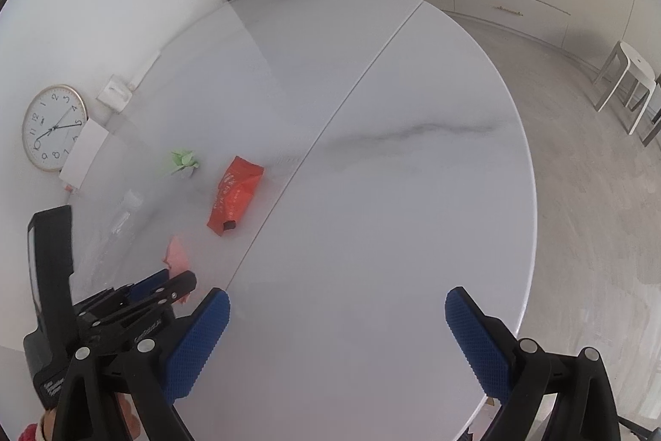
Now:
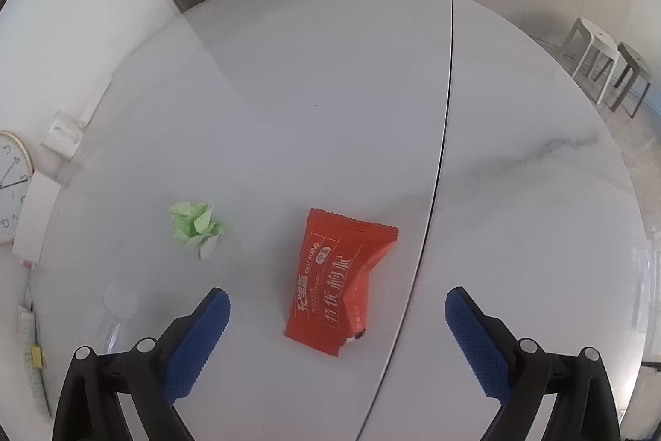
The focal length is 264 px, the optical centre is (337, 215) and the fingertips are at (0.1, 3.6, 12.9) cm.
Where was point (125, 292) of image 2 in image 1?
[137, 194]
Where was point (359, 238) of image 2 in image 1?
[246, 171]
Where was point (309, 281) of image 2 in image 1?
[219, 192]
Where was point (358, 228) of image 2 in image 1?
[248, 167]
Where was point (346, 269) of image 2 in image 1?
[231, 185]
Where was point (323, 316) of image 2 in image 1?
[219, 210]
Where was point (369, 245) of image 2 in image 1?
[249, 176]
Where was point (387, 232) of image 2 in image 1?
[260, 169]
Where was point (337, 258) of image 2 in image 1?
[232, 180]
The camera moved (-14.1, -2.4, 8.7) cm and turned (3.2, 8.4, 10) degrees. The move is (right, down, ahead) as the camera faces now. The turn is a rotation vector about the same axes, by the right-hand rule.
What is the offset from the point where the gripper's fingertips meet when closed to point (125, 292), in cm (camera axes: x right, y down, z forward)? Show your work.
In image 1: (137, 194)
Lens distortion: too large to triangulate
Estimated depth ≈ 19.1 cm
Right of the camera ≈ -21.0 cm
Down from the camera ≈ 7.6 cm
From the fingertips = (right, down, depth) − fingertips = (-21.0, 7.6, 19.1) − (0.1, 3.6, 12.9) = (-21.1, 4.0, 6.2) cm
Would closing now pinch that exact spot? no
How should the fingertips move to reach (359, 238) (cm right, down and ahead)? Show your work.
In image 1: (246, 171)
Lens distortion: small
With the camera's turn undone = (246, 171) rotated by (-3.2, -8.4, -10) degrees = (195, 204)
Shift in x = 195 − 359 = -164 px
Pixels from centre = 195 − 337 = -142 px
Depth = (focal length × move right − pixels from centre × move ahead) ÷ shift = (264 × (-14.1) − (-142) × 8.7) ÷ (-164) = (-3722.4 − (-1235.4)) ÷ (-164) = -2487 ÷ (-164) = 15.2 cm
Right of the camera = (x − centre x) × depth ÷ focal length = (359 − 337) × 15.2 ÷ 264 = 1.3 cm
Down from the camera = (y − centre y) × depth ÷ focal length = (238 − 215) × 15.2 ÷ 264 = 1.3 cm
From the fingertips = (right, down, depth) − fingertips = (1.3, 1.3, 15.2) − (0.1, 3.6, 12.9) = (1.2, -2.3, 2.3) cm
Would closing now pinch that exact spot? no
